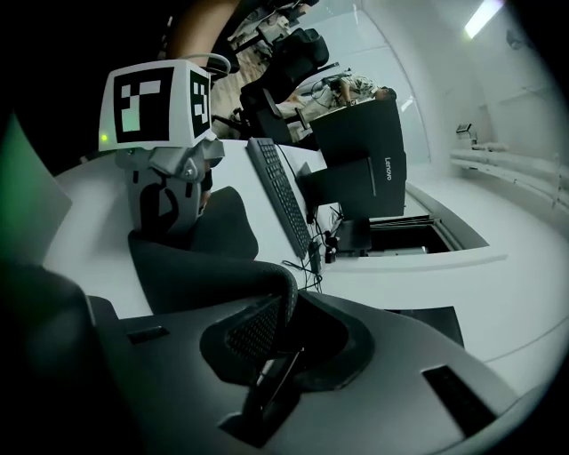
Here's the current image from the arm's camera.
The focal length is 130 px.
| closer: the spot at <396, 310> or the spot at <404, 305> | The spot at <396, 310>. |
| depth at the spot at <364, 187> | 50.2 cm. |
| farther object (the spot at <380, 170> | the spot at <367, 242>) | The spot at <367, 242>. |
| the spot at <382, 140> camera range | 39.2 cm. |
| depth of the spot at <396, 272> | 55.6 cm. |
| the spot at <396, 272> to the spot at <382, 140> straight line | 60.8 cm. |
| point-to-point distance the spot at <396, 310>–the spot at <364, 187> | 45.2 cm. |
